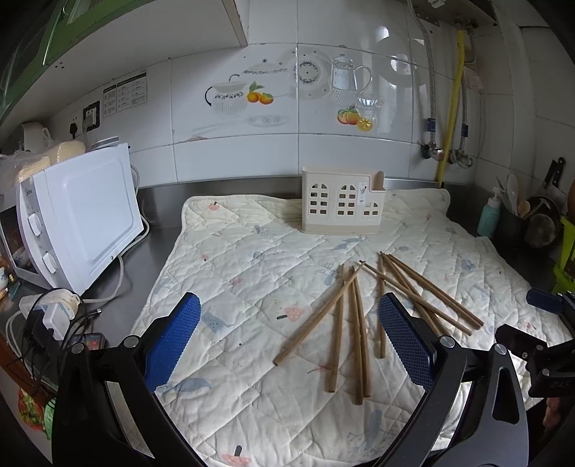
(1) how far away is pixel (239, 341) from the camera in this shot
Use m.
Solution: 0.242 m
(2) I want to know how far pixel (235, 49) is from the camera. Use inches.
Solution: 15.7 in
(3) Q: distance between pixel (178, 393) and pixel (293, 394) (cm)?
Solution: 12.3 cm
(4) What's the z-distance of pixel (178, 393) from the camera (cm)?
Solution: 16.5 cm
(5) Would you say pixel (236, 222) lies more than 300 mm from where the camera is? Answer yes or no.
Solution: yes
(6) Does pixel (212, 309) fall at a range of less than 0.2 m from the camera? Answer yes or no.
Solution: no
